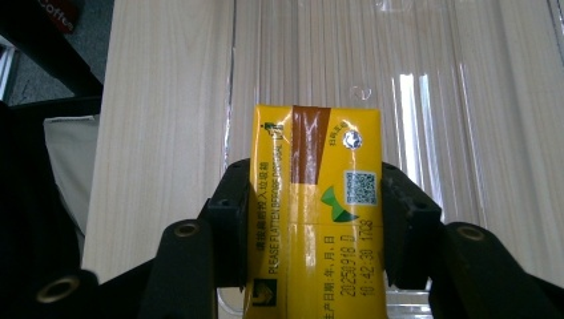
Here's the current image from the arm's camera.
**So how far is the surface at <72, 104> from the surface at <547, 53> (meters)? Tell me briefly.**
Around 0.565 m, point to point.

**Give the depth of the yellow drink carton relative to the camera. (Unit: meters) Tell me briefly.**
Looks like 0.071 m.

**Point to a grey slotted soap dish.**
The camera can't see the grey slotted soap dish from here.

